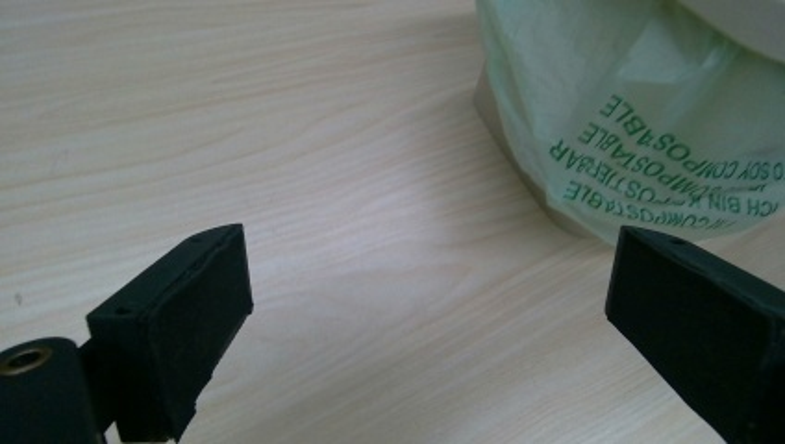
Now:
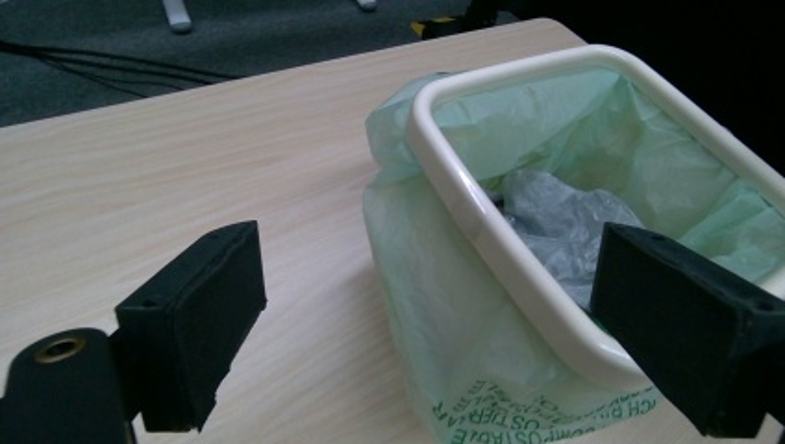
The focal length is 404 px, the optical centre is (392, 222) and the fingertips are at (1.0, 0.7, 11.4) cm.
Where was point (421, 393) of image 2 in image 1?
[538, 140]
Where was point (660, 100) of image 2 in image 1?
out of view
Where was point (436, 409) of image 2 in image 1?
[554, 149]
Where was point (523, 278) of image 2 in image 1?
out of view
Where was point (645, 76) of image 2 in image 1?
out of view
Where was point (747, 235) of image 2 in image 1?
out of view
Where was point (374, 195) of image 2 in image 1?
out of view
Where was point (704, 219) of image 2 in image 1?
out of view
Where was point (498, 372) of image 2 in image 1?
[641, 77]
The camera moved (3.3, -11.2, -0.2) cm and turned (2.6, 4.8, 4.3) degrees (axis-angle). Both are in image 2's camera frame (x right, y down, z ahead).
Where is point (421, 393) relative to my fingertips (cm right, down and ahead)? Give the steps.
In image 1: (538, 140)
Lens distortion: small
Without the rotation = (538, 140) rotated by (-2.6, -4.8, -4.3) degrees = (494, 152)
Shift in y = 152 - 393 = -241 px
Pixels from centre = 152 - 222 = -70 px
Depth = (focal length * move down - pixels from centre * move ahead) / shift = (404 * (-11.2) - (-70) * (-0.2)) / (-241) = (-4524.8 - 14) / (-241) = -4538.8 / (-241) = 18.8 cm
Right of the camera = (x - centre x) * depth / focal length = (421 - 392) * 18.8 / 404 = 1.3 cm
Down from the camera = (y - centre y) * depth / focal length = (393 - 222) * 18.8 / 404 = 8.0 cm
Offset = (right, down, depth) - fingertips = (1.3, 8.0, 18.8) - (1.0, 0.7, 11.4) = (0.3, 7.3, 7.4) cm
Is that point where the fingertips would close? no
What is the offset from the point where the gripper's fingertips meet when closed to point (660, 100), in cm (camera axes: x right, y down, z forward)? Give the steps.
In image 1: out of view, so can't triangulate
Depth: about 22.8 cm
Right of the camera: about 15.3 cm
Down from the camera: about -7.0 cm
Offset = (right, down, depth) - fingertips = (15.3, -7.0, 22.8) - (1.0, 0.7, 11.4) = (14.3, -7.7, 11.4) cm
Is that point where the fingertips would close? no
